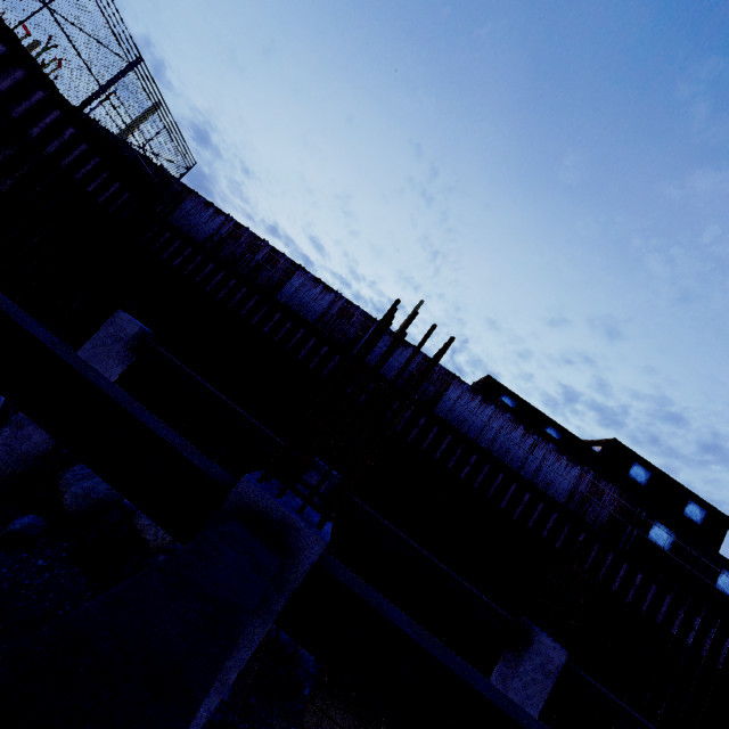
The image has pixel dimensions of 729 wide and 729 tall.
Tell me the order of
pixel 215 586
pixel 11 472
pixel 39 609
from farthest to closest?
1. pixel 11 472
2. pixel 39 609
3. pixel 215 586

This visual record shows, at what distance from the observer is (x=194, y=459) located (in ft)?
7.41

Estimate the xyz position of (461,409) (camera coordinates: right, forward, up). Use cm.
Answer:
(388, 1452, -179)

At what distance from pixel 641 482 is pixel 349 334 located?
15.0m

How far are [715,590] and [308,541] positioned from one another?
19031 millimetres

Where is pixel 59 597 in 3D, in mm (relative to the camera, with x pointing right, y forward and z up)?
(-4921, 5887, -3762)

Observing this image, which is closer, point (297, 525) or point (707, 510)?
point (297, 525)

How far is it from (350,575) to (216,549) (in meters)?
1.17

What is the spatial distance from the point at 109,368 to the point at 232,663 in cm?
720

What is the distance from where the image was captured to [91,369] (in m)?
2.52

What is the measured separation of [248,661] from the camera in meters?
7.27

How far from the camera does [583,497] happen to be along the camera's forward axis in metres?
14.0

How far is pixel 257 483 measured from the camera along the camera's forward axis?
6.91 feet

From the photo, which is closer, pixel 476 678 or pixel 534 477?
pixel 476 678

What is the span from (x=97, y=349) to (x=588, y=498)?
53.7 feet

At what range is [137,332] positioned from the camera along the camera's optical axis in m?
7.35

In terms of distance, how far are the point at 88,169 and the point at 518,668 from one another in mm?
15749

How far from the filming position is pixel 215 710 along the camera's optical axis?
6.20 meters

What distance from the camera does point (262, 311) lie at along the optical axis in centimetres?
1245

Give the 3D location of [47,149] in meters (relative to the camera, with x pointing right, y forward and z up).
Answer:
(-8.14, 9.35, 5.51)

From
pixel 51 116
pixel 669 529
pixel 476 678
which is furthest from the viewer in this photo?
pixel 669 529

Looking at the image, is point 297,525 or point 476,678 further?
point 476,678

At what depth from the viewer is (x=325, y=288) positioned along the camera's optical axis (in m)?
15.4
